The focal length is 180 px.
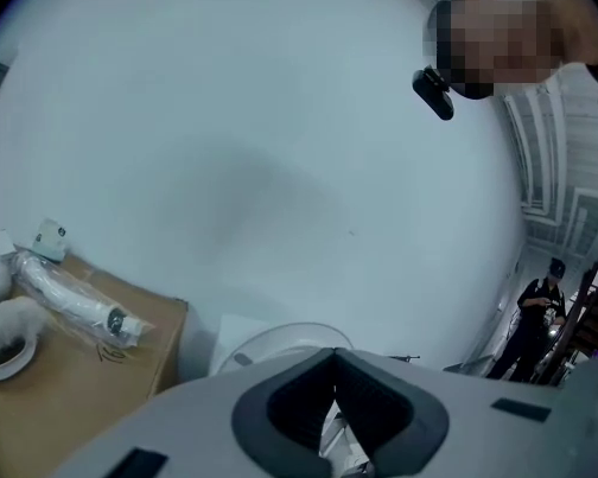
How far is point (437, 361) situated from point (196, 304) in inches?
71.34

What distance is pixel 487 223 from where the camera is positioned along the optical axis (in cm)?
88.5

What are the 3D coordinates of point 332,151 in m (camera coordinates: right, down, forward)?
(0.095, -0.266, 0.513)

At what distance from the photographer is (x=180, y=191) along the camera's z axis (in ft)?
1.390

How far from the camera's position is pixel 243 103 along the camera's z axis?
42.5 cm

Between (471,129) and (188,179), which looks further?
(471,129)

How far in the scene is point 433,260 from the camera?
738 mm

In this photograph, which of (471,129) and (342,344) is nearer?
(342,344)

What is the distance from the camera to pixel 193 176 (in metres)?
0.428

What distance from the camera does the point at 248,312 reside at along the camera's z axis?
52.7cm

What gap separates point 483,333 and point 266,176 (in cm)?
317.0

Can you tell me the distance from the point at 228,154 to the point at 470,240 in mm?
1331

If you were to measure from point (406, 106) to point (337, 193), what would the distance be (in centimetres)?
48.2

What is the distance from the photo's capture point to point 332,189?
535 mm

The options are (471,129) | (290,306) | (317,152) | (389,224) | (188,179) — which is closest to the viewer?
(188,179)

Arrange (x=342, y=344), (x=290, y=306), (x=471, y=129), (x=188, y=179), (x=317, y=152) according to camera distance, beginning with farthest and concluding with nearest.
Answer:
(x=471, y=129) → (x=290, y=306) → (x=317, y=152) → (x=188, y=179) → (x=342, y=344)

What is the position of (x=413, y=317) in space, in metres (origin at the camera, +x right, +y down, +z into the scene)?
(0.608, 0.415, 0.778)

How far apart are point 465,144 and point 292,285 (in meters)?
1.149

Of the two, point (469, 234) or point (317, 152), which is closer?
point (317, 152)

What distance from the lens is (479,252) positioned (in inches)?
35.93

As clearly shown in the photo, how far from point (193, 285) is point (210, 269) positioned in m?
0.067

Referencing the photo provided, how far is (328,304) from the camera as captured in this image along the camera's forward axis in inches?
23.66

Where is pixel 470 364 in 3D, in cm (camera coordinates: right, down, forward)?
(256.0, 187.7, 154.9)
